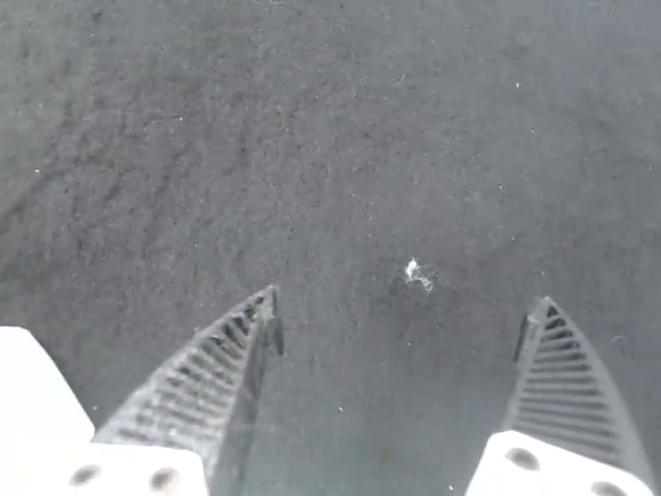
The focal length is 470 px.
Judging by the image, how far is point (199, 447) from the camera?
0.259 ft

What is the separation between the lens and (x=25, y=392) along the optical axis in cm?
16.3

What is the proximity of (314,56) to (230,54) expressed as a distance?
35 mm

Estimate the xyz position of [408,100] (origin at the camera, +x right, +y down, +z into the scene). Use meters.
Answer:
(0.035, -0.058, 0.194)

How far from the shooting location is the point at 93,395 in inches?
6.68

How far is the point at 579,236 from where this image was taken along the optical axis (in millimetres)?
184

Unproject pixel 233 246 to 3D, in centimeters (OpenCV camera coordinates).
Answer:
(-3.5, 0.2, 18.1)

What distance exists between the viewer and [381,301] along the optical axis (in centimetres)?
17.8

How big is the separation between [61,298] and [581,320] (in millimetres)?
196

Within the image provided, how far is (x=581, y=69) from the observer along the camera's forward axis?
19.8 centimetres

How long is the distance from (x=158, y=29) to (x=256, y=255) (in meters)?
0.11

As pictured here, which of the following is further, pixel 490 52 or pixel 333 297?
pixel 490 52

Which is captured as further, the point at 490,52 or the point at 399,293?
the point at 490,52

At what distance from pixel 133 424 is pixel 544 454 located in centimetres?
6.8

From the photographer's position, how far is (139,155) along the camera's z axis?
0.617 feet

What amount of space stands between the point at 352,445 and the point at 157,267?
3.85 inches

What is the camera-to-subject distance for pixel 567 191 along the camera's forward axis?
187 mm

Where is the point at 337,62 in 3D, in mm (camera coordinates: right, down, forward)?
(5, -75, 197)

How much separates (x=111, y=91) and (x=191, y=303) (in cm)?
9.4

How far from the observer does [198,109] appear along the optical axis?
192 millimetres
